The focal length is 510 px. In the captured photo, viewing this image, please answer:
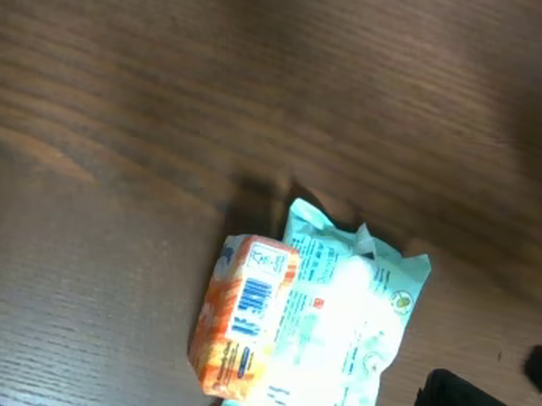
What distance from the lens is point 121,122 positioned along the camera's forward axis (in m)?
0.27

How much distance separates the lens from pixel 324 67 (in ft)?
1.00

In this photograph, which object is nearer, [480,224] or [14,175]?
[14,175]

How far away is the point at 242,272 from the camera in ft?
0.76

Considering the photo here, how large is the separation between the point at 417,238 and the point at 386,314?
0.199 feet

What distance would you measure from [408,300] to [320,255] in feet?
0.17

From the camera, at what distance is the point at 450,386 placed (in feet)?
0.29

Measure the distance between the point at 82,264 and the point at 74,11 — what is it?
13.9 cm

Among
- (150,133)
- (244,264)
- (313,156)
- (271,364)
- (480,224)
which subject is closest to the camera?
(244,264)

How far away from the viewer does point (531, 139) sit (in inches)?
13.27

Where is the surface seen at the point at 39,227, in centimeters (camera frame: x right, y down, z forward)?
(-12.3, 1.3, 25.6)

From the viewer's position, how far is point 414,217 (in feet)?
1.02

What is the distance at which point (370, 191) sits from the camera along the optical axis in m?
0.31

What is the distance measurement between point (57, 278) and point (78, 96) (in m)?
0.10

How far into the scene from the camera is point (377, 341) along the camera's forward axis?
270 millimetres

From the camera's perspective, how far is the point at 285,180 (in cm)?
29.3

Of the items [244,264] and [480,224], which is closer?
[244,264]

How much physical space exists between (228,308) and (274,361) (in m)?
0.04

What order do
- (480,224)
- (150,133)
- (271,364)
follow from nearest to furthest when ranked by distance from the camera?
(271,364), (150,133), (480,224)

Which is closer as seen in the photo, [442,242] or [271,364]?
[271,364]

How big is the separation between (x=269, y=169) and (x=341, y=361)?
0.11 meters

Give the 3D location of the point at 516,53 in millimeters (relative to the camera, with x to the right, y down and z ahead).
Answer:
(151, -93, 340)

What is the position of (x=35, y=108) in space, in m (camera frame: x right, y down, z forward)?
(-0.127, -0.051, 0.260)
